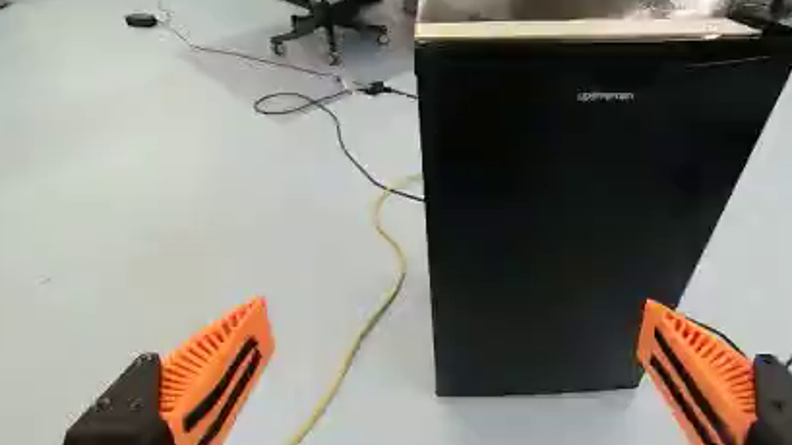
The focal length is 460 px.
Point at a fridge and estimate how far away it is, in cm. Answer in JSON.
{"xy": [581, 217], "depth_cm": 69.3}
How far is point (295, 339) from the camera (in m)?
1.125
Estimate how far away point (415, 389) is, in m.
1.028
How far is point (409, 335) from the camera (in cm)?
113.4
